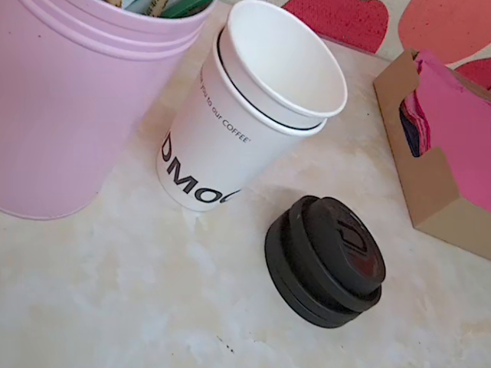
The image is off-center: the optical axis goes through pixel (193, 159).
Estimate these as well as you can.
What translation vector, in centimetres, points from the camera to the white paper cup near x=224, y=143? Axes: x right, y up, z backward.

(2.5, 0.6, -32.2)

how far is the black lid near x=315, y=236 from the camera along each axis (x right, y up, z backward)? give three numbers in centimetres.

(9.5, -5.5, -37.0)

